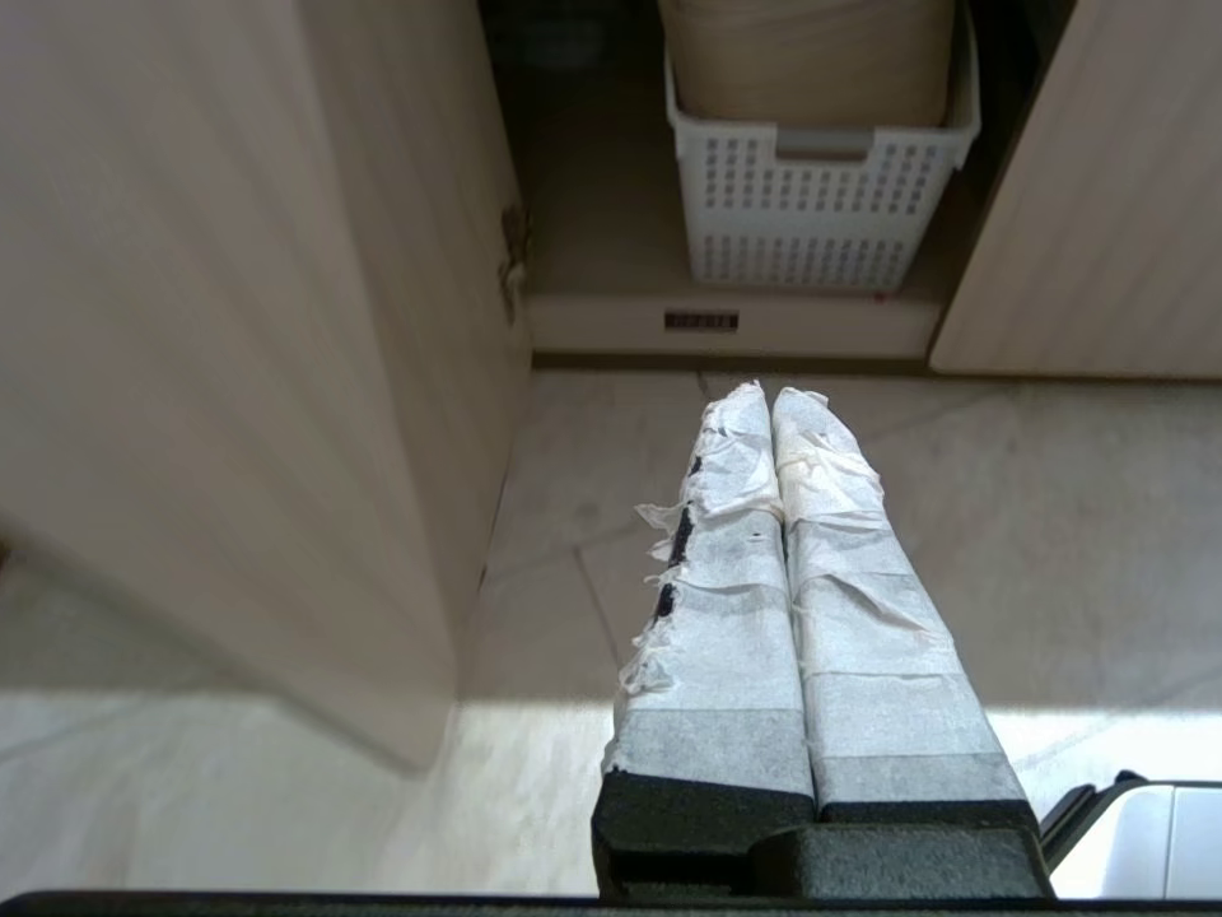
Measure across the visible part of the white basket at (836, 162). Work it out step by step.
Real span ≈ 24.4 cm
Edge pixels: (681, 187), (972, 142)
Span in pixels = sqrt((972 - 681)^2 + (187 - 142)^2) = 294 px
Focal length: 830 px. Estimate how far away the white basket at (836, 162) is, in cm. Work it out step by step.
Depth = focal length * real span / span in pixels = 830 * 24.4 / 294 = 68.9 cm
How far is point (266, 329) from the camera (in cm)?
35.0
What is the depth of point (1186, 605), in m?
0.75
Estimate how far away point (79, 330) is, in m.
0.25
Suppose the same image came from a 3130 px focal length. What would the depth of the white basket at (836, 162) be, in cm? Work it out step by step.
Depth = focal length * real span / span in pixels = 3130 * 24.4 / 294 = 259.8 cm
